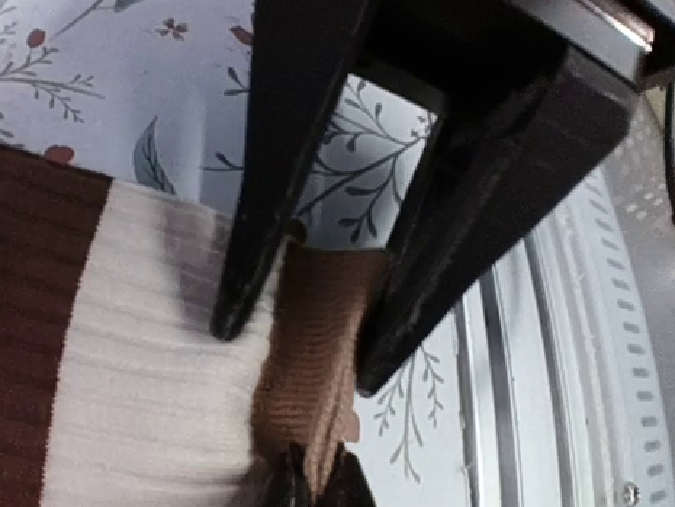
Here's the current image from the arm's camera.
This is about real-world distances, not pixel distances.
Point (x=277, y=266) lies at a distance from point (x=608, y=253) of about 18 centimetres.
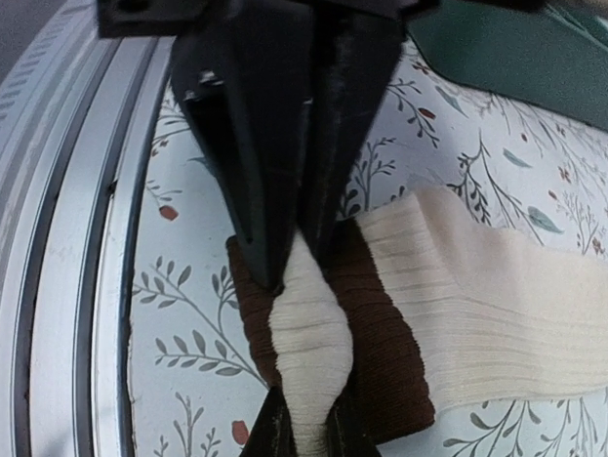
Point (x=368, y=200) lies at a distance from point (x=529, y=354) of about 10 centimetres.
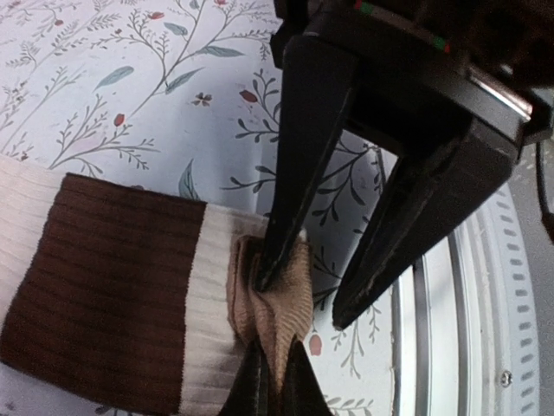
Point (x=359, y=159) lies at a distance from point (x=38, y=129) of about 17 centimetres.
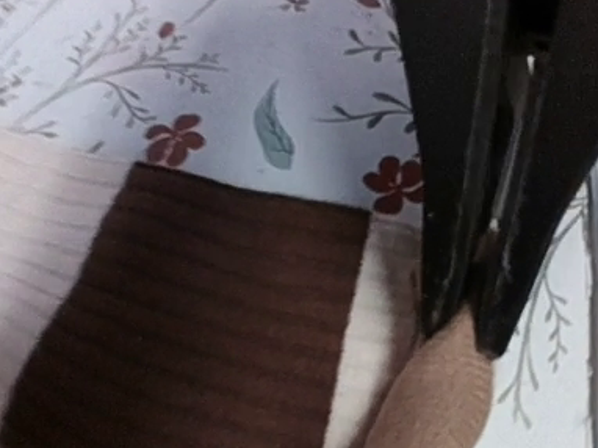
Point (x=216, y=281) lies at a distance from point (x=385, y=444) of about 6 centimetres.
